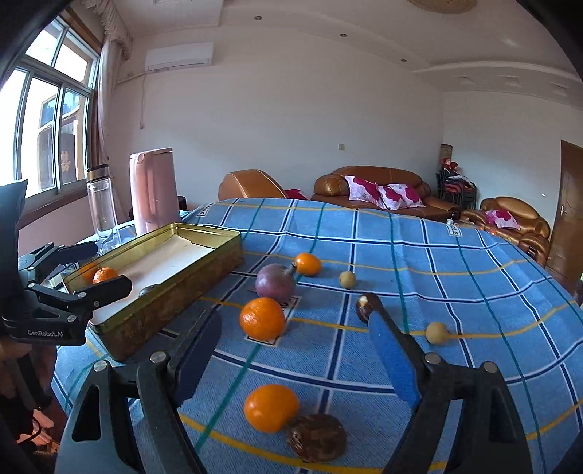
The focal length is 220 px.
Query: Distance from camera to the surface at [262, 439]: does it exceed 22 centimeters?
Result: Nope
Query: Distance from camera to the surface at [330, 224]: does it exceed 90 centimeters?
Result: Nope
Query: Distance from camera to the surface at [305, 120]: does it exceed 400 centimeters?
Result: Nope
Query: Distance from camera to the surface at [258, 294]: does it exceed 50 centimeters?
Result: Nope
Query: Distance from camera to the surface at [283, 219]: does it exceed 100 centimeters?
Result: Nope
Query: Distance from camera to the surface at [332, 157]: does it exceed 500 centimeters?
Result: Nope
